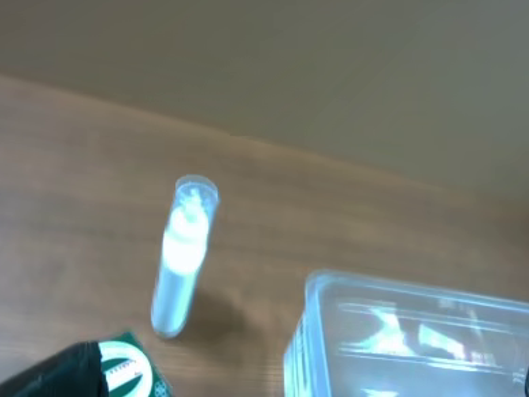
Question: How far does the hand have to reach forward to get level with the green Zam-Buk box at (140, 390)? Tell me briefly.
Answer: Around 5.7 inches to go.

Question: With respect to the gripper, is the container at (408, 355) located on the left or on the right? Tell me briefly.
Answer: Looks like right.

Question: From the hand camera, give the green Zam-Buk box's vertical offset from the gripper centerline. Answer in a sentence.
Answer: Offset is 6.9 inches down.

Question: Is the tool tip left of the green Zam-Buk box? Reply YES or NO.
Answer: NO.

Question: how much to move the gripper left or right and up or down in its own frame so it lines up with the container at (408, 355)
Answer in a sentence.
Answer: It's 3.5 inches right and 10.0 inches down.

